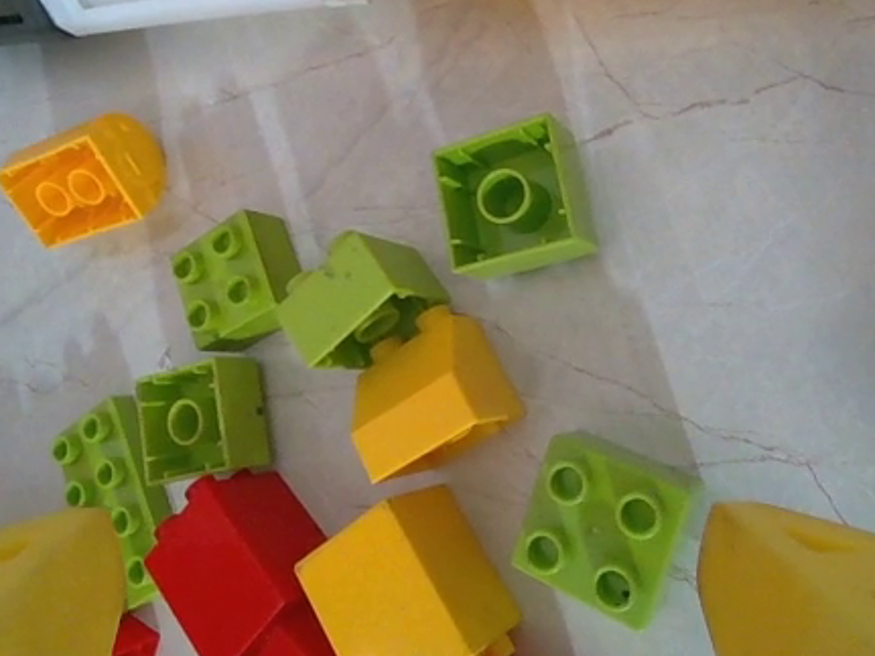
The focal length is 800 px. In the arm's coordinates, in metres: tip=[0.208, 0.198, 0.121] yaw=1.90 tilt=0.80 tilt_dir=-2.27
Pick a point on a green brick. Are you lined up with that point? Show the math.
Green brick: at (608, 518)
Where the gripper would land, going straight down: (608, 482)
Error right in the image ≈ 0.000 m
Error up in the image ≈ -0.007 m
Image right, in the arm's axes = (cos(yaw), sin(yaw)) = (cos(1.90), sin(1.90)) = (-0.323, 0.946)
Image up, in the arm's axes = (-sin(yaw), cos(yaw)) = (-0.946, -0.323)
Move = error right * image right + error up * image up = 0.000 * (-0.323, 0.946) + (-0.007) * (-0.946, -0.323) = (0.007, 0.002) m
Target = tip + move = (0.208, 0.198) + (0.007, 0.002) = (0.215, 0.200) m
Distance to move = sqrt(0.007^2 + 0.002^2) = 0.007 m
Lined up (within 0.02 m)? 0.007 < 0.02, so yes
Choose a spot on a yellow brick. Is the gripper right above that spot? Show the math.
Yellow brick: at (415, 600)
Where the gripper would land, going straight down: (608, 482)
Error right in the image ≈ -0.041 m
Error up in the image ≈ -0.025 m
Image right, in the arm's axes = (cos(yaw), sin(yaw)) = (cos(1.90), sin(1.90)) = (-0.323, 0.946)
Image up, in the arm's axes = (-sin(yaw), cos(yaw)) = (-0.946, -0.323)
Move = error right * image right + error up * image up = -0.041 * (-0.323, 0.946) + (-0.025) * (-0.946, -0.323) = (0.037, -0.031) m
Target = tip + move = (0.208, 0.198) + (0.037, -0.031) = (0.245, 0.167) m
Distance to move = sqrt(0.037^2 + (-0.031)^2) = 0.048 m
Lined up (within 0.02 m)? 0.048 >= 0.02, so no
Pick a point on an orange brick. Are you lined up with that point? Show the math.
Orange brick: at (80, 179)
Where the gripper would land, going straight down: (608, 482)
Error right in the image ≈ -0.165 m
Error up in the image ≈ 0.092 m
Image right, in the arm's axes = (cos(yaw), sin(yaw)) = (cos(1.90), sin(1.90)) = (-0.323, 0.946)
Image up, in the arm's axes = (-sin(yaw), cos(yaw)) = (-0.946, -0.323)
Move = error right * image right + error up * image up = -0.165 * (-0.323, 0.946) + 0.092 * (-0.946, -0.323) = (-0.034, -0.186) m
Target = tip + move = (0.208, 0.198) + (-0.034, -0.186) = (0.174, 0.012) m
Distance to move = sqrt((-0.034)^2 + (-0.186)^2) = 0.189 m
Lined up (within 0.02 m)? 0.189 >= 0.02, so no
